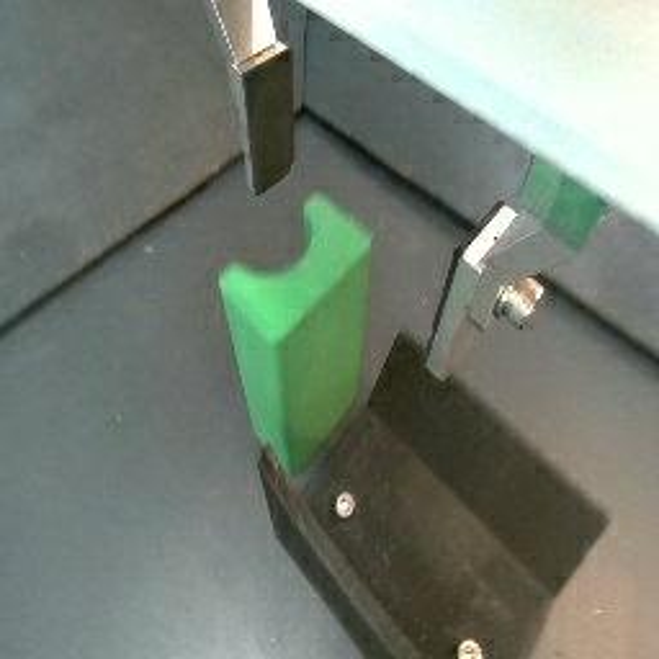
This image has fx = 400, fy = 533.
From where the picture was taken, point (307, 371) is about 7.1 inches away.
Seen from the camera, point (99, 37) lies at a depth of 11.6 inches.
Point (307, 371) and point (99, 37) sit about 10.4 inches from each other.
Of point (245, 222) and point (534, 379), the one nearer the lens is point (534, 379).
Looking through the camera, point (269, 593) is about 8.0 inches away.
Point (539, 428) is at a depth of 9.6 inches.
